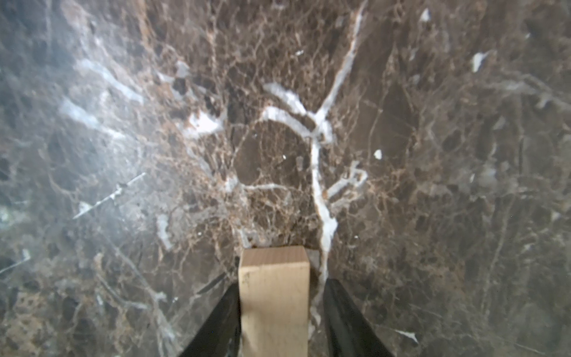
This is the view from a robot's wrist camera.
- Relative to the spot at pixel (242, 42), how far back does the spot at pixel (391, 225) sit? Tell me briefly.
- Close to 0.9 in.
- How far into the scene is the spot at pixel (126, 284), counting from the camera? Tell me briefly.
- Looks like 3.6 in.
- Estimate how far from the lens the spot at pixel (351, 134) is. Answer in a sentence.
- It's roughly 3.5 in from the lens.
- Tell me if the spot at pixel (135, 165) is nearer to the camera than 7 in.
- yes
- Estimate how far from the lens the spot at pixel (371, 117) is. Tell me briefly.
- Approximately 3.5 in.
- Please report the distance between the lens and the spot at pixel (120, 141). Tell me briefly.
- Estimated at 3.1 in.
